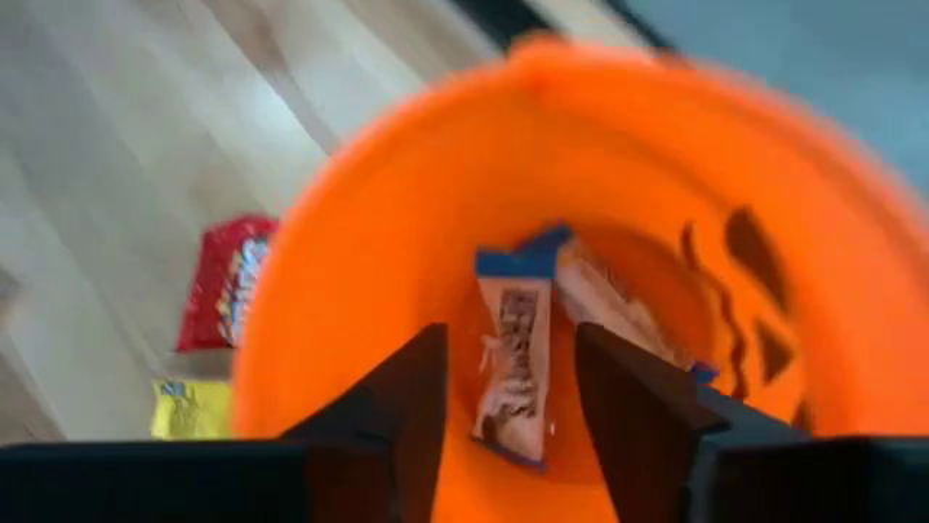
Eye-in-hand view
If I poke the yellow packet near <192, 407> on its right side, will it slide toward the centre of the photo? no
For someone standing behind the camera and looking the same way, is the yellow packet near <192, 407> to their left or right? left
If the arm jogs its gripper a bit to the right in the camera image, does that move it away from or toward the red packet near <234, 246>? away from
